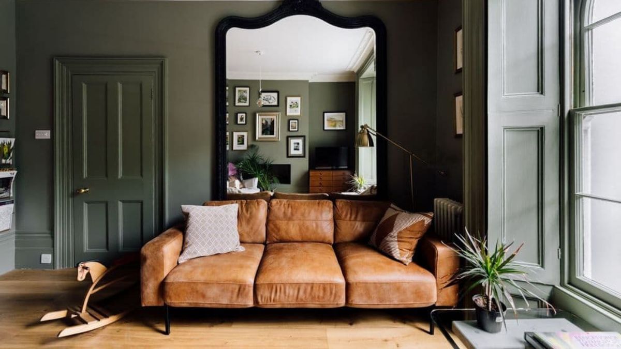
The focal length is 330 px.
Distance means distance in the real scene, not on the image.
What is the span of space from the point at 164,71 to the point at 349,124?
6.32ft

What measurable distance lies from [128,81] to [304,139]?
1869 mm

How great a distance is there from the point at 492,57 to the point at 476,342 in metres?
1.61

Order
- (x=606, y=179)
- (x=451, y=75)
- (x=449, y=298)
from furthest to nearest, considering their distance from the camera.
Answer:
(x=451, y=75) > (x=449, y=298) > (x=606, y=179)

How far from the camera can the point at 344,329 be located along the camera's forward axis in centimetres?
231

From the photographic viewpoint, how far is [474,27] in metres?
2.18

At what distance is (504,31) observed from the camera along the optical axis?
6.62 feet

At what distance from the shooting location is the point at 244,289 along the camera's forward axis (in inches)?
85.0

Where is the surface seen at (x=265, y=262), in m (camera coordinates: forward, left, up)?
(2.39, 0.32, -0.64)

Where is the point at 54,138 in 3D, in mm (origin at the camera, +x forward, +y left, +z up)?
(3363, 2600, 367)

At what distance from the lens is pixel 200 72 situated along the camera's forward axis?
3326mm

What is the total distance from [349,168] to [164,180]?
1.86 m

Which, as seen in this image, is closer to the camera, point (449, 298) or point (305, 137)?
point (449, 298)

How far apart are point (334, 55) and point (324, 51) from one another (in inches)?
4.3

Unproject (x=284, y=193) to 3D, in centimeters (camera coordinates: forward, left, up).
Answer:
(331, 26, -19)

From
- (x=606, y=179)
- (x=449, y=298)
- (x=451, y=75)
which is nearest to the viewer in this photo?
(x=606, y=179)

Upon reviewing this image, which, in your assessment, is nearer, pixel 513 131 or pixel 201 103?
pixel 513 131

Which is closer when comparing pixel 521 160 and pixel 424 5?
pixel 521 160

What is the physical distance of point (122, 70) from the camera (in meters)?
3.33

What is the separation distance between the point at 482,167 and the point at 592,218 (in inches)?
25.0

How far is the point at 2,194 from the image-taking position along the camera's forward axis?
3230 millimetres

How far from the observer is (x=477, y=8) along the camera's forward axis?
2.14 m

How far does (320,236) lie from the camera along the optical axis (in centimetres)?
292
